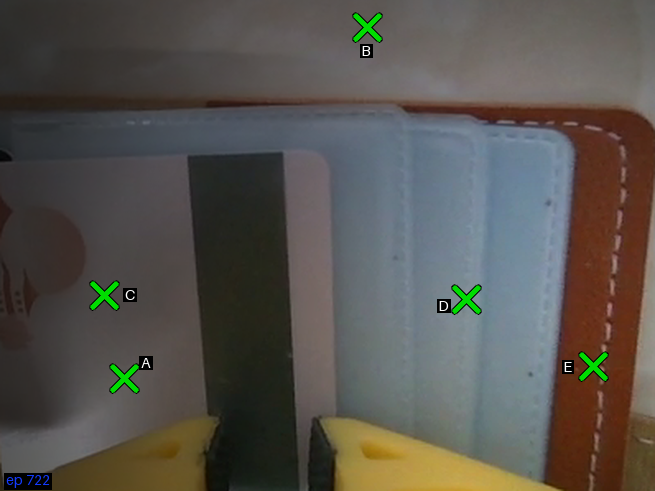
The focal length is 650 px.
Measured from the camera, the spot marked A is 0.092 meters away.
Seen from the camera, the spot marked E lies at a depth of 0.087 meters.
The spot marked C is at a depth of 0.089 meters.
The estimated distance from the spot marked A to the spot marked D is 0.049 meters.
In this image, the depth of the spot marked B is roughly 0.086 meters.
